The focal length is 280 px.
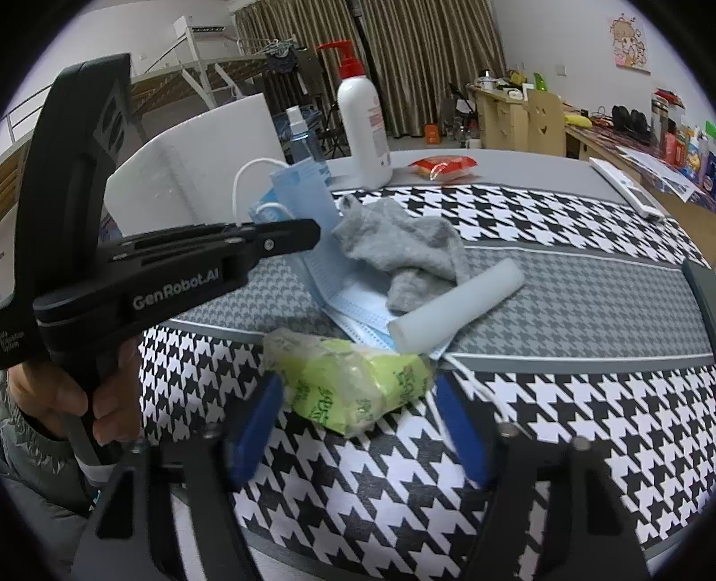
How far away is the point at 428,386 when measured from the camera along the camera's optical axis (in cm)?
13.4

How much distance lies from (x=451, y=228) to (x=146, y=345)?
0.301m

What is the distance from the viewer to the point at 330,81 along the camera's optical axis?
8.845 ft

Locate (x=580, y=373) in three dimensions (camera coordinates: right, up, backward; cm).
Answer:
(12.8, -4.0, -11.6)

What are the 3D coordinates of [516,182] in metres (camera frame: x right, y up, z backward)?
(0.198, 0.154, -0.278)

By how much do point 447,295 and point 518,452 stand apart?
10.5 centimetres

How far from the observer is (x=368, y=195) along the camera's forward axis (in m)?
0.313

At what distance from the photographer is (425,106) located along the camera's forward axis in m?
2.735

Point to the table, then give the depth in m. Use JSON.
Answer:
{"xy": [559, 429], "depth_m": 0.101}

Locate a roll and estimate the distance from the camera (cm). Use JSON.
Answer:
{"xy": [456, 308], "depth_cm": 14.8}

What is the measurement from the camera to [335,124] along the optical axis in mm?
2708

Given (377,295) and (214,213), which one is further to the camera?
(214,213)

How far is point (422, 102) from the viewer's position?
106.42 inches

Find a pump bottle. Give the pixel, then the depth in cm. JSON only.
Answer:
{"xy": [362, 130], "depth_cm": 26.3}

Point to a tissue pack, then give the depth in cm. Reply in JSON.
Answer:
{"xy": [349, 384], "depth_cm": 11.8}

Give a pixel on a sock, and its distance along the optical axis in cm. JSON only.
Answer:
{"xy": [402, 250], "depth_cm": 15.7}

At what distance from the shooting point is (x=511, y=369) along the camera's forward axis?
0.435ft

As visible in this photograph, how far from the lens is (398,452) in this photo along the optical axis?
0.389ft

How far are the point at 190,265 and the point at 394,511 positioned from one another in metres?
0.130

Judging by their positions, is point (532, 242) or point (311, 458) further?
point (532, 242)

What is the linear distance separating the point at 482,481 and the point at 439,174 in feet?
1.025
